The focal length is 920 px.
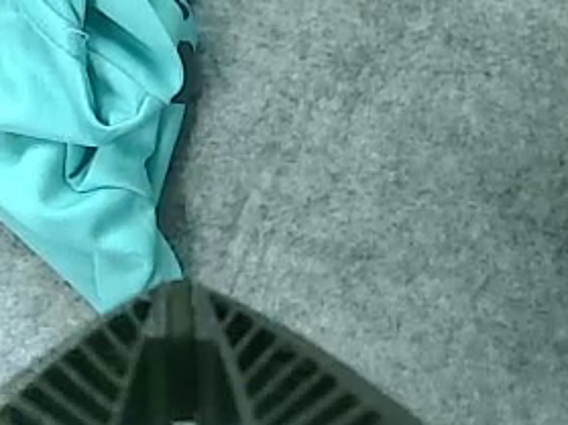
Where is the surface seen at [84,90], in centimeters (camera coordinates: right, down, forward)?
(-5.8, -3.5, 26.1)

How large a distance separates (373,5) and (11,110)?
4.95 inches

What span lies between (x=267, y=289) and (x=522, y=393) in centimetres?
8.7

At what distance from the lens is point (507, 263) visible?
302mm

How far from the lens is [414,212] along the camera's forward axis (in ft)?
1.00

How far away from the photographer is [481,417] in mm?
298

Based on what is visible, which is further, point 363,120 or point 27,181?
point 363,120

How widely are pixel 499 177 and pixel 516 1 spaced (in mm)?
61

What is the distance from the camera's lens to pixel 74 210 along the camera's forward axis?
0.892ft

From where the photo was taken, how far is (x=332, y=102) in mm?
308

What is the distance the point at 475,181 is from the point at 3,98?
0.15 m

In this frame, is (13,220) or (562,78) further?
(562,78)

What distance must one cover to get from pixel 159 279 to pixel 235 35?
3.47 inches

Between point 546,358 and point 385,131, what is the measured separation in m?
0.09

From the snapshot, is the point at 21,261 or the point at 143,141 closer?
the point at 143,141

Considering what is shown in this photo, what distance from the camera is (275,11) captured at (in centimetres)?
31.1

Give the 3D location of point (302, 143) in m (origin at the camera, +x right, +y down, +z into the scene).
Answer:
(0.006, -0.023, 0.307)

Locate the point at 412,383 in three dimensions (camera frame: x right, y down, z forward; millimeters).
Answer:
(41, 54, 300)

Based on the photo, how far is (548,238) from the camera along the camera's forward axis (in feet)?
0.99

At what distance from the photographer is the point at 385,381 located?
30.0 cm

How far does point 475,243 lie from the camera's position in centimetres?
30.3
